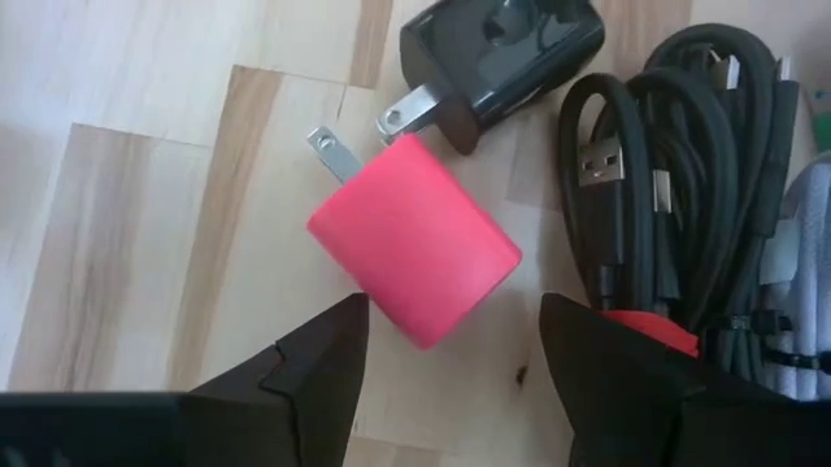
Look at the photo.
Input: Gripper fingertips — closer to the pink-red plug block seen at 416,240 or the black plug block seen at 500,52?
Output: The pink-red plug block.
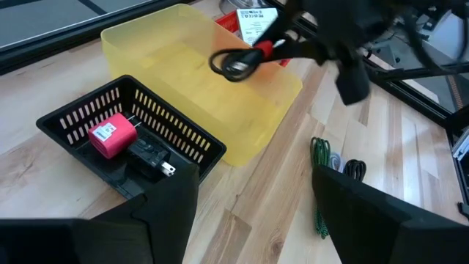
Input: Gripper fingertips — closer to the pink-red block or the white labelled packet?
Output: The pink-red block.
